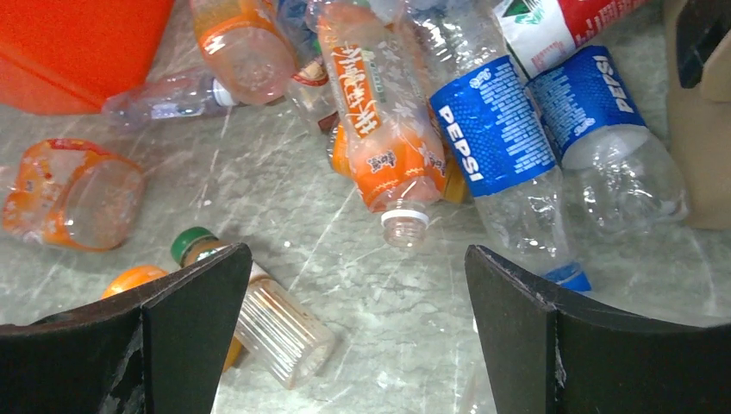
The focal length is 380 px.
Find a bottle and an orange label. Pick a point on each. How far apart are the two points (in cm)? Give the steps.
Bottle: at (447, 29), depth ≈ 28.4 cm
Orange label: at (353, 79), depth ≈ 26.5 cm
Offset across the image ≈ 8.4 cm
Depth offset = 28.4 − 26.5 = 1.9 cm
Total distance = √(offset across the image² + depth offset²) = √(8.4² + 1.9²) = 8.6 cm
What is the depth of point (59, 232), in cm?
35.9
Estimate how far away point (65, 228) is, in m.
0.36
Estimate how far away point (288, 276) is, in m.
0.34
